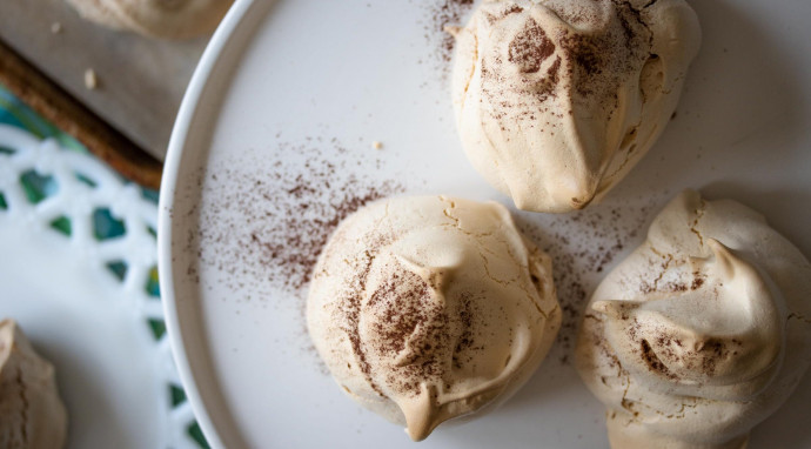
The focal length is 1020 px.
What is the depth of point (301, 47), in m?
0.288
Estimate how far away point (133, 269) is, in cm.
34.3
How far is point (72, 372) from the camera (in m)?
0.345
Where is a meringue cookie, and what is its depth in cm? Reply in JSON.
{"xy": [431, 309], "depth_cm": 25.6}
